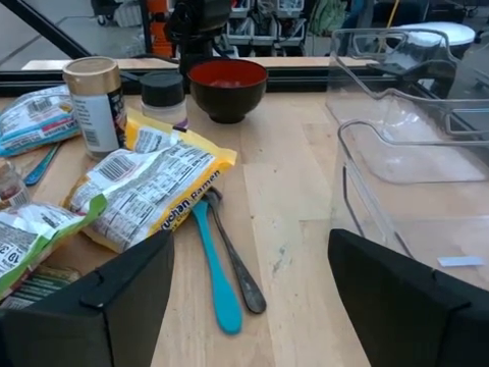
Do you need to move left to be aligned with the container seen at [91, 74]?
yes
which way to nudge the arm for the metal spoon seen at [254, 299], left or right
My answer: right.
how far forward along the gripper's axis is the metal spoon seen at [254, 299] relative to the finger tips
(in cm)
The metal spoon seen at [254, 299] is 11.4 centimetres ahead.
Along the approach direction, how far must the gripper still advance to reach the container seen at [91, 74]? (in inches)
10.4 inches or so.
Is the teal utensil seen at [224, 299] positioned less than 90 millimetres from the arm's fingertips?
no
